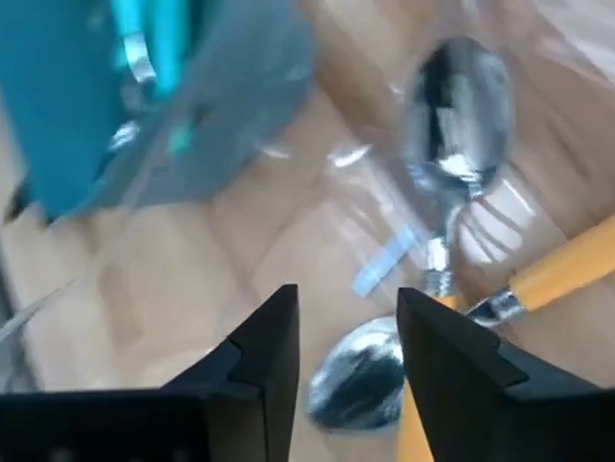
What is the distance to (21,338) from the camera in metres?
0.352

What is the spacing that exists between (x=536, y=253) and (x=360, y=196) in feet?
0.253

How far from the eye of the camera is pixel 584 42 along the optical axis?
0.485 ft

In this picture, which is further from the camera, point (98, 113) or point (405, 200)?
point (98, 113)

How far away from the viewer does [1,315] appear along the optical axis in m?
0.370

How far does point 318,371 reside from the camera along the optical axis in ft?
0.657

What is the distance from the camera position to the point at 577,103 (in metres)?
0.149

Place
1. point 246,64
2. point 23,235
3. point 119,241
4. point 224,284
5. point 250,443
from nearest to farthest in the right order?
point 250,443
point 246,64
point 224,284
point 119,241
point 23,235

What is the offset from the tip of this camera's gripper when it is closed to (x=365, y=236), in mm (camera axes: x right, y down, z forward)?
(13, -16, 82)

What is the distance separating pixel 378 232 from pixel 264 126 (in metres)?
0.077

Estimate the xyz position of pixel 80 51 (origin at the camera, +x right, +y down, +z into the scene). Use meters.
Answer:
(-0.143, -0.112, 0.262)

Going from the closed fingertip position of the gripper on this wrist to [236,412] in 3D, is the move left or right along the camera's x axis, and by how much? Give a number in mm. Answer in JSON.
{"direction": "left", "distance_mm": 21}

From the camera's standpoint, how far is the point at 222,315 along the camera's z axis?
0.236m

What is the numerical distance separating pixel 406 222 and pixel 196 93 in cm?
10.1

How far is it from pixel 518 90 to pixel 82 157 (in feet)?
0.695

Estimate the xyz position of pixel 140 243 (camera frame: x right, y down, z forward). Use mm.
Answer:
(-109, 8, 274)

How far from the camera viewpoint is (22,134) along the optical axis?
0.686 ft

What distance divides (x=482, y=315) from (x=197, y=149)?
0.139 metres

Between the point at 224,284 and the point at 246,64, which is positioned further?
the point at 224,284

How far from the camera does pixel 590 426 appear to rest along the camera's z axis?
4.2cm

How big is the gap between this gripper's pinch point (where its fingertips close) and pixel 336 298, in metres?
0.091

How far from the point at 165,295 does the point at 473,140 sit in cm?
19.8

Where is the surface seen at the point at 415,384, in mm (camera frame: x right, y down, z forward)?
(24, 33, 89)

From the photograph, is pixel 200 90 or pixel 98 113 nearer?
pixel 200 90

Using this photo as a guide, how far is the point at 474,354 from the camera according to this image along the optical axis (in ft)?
0.222

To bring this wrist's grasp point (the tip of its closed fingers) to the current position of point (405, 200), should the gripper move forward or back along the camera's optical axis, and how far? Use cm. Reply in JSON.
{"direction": "forward", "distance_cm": 7.3}

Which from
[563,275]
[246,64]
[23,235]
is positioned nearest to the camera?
[563,275]
